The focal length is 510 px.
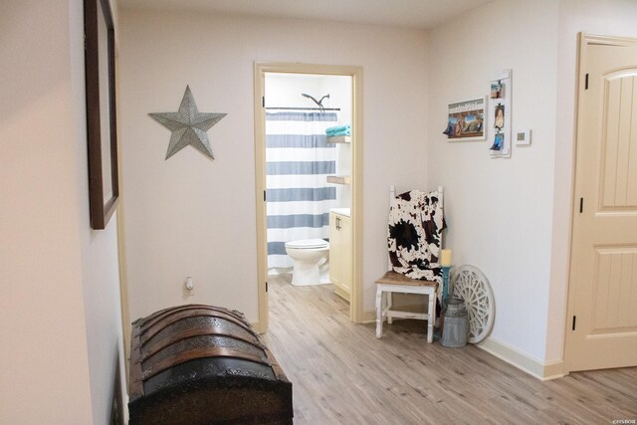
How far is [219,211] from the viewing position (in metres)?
3.95

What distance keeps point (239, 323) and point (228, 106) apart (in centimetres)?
227

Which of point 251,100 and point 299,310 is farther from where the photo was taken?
point 299,310

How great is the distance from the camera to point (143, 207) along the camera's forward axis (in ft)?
12.4

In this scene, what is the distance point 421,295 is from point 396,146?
51.7 inches

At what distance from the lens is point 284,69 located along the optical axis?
13.1 feet

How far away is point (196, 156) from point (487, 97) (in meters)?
2.19

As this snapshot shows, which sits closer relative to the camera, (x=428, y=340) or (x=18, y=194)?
(x=18, y=194)

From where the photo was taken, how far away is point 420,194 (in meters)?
4.22

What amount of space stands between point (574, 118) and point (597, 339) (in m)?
1.43

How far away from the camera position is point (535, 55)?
3156 millimetres

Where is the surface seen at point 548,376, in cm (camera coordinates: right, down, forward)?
(144, 103, 318)

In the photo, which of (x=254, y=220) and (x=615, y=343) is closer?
(x=615, y=343)

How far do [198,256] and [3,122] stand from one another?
2.98 metres

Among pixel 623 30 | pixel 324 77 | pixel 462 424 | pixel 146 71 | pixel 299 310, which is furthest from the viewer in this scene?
pixel 324 77

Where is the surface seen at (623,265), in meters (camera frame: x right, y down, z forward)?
(1.96, 0.34, 3.25)

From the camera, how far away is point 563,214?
3113mm

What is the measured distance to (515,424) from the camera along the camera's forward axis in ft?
8.66

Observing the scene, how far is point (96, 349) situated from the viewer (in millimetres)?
1322

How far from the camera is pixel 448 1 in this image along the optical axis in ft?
11.6

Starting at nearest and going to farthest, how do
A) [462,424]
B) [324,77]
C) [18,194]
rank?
[18,194], [462,424], [324,77]

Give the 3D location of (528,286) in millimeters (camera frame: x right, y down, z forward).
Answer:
(1362, 479, 3299)

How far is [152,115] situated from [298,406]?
90.2 inches
